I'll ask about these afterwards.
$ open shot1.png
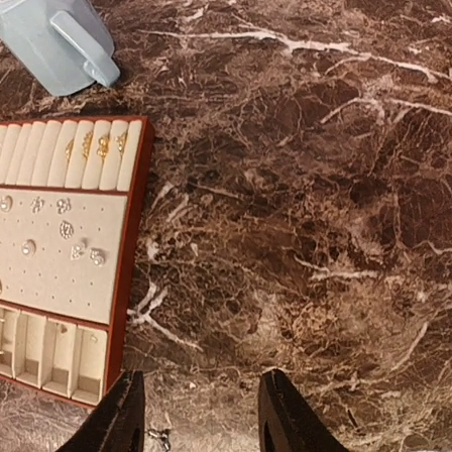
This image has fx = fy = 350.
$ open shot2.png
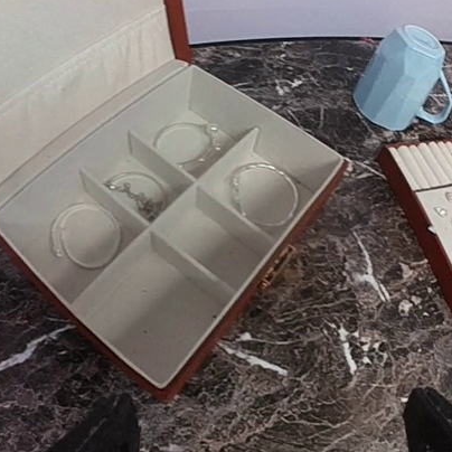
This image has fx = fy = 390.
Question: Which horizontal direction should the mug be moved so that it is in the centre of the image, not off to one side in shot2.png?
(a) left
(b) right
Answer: a

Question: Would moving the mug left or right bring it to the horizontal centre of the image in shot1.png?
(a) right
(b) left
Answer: a

